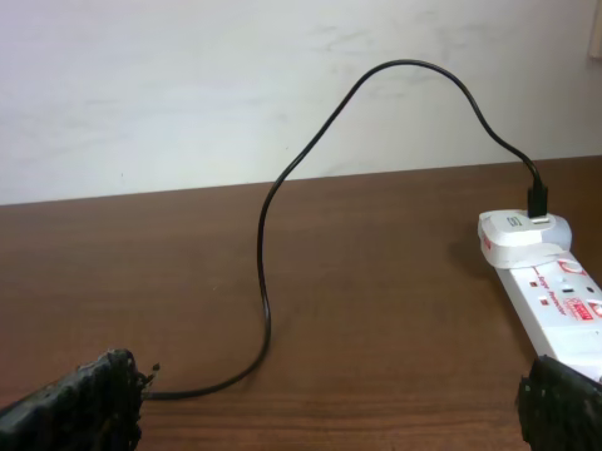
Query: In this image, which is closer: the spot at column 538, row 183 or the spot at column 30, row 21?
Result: The spot at column 538, row 183.
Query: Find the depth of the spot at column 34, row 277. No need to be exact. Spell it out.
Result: Four hundred eighty-two millimetres.
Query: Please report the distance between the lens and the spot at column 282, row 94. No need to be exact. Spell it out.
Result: Five hundred seventy-one millimetres.
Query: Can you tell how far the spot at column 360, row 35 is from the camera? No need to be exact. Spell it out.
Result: Five hundred twenty-four millimetres.
